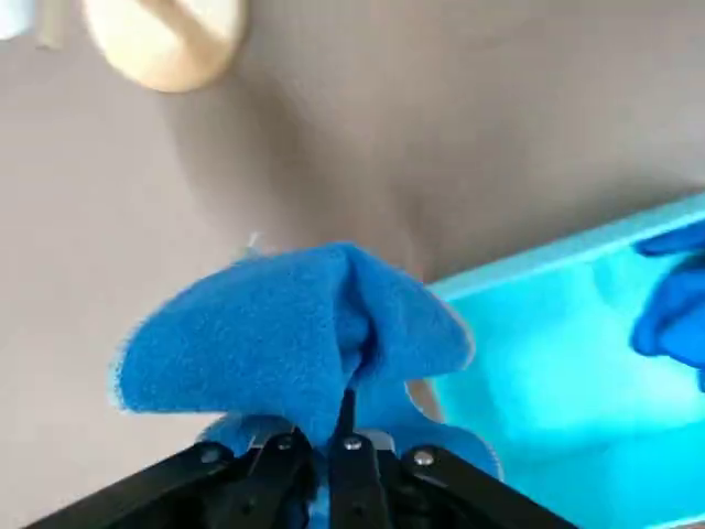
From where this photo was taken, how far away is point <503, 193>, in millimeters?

399

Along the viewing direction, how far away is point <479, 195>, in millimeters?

401

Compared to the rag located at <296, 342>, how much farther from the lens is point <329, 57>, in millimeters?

270

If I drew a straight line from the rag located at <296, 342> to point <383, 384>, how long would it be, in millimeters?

42

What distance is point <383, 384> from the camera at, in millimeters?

148

